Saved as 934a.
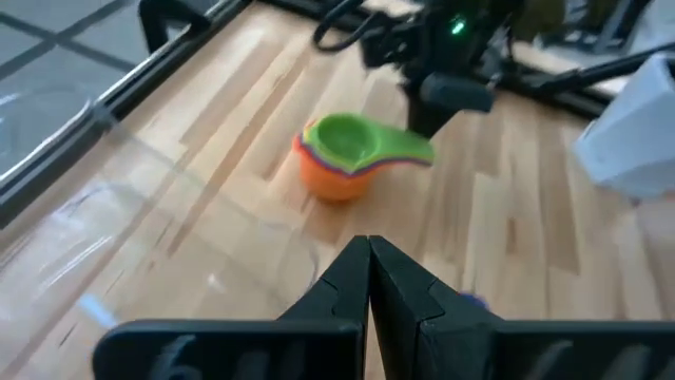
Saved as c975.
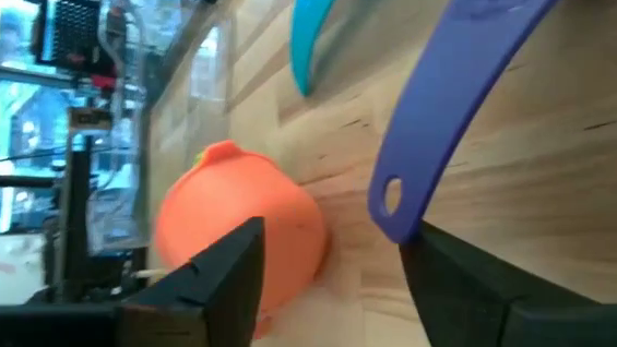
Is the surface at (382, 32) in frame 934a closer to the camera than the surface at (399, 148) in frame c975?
no

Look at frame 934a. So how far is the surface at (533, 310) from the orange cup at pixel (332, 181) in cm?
24.0cm

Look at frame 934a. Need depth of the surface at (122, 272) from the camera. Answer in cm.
28.8cm

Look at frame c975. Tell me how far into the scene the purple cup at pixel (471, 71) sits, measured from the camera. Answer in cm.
7.6cm

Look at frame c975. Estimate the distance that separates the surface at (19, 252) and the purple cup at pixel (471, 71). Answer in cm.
337.2cm

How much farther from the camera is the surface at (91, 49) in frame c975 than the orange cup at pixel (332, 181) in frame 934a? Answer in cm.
171.0cm

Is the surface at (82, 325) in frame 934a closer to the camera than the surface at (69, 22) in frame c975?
yes

